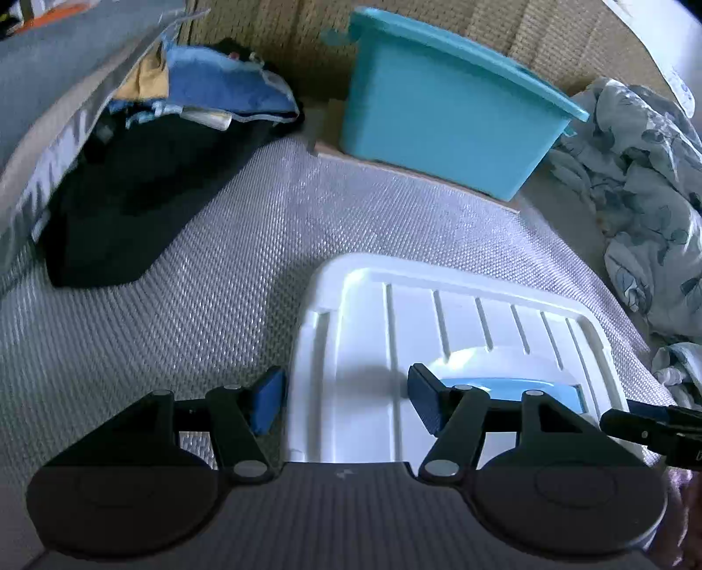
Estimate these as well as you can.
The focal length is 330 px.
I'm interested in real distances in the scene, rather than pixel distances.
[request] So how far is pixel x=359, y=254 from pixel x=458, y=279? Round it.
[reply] 0.07 metres
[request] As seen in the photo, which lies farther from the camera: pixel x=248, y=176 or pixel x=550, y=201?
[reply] pixel x=550, y=201
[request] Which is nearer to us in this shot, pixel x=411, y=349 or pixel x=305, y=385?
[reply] pixel x=305, y=385
